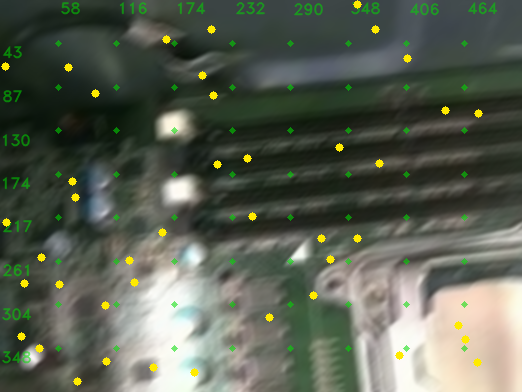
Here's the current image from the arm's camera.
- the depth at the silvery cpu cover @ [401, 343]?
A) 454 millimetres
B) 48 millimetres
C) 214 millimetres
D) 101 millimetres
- C
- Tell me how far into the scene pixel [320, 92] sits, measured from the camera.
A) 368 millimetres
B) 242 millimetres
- B
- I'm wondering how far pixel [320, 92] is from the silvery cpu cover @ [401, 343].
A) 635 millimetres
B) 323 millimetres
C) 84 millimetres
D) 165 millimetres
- C
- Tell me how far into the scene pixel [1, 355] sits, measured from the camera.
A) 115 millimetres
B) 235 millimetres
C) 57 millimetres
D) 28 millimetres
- B
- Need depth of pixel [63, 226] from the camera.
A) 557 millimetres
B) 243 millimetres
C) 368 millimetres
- B
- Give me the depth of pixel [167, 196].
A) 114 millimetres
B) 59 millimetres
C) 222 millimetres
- C
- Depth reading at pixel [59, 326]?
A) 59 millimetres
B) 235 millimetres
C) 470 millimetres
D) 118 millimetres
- B
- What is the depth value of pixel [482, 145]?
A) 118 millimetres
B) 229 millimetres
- B
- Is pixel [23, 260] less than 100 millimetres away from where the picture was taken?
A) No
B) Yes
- A
